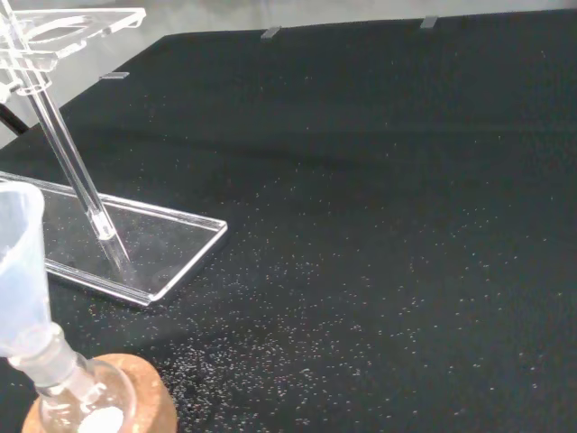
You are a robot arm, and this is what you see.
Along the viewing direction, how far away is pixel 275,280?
40.3 cm
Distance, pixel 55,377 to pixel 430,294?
22.8 cm
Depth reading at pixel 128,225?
49.0 cm
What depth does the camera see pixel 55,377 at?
27.4 cm
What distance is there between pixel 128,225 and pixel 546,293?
33.8 cm
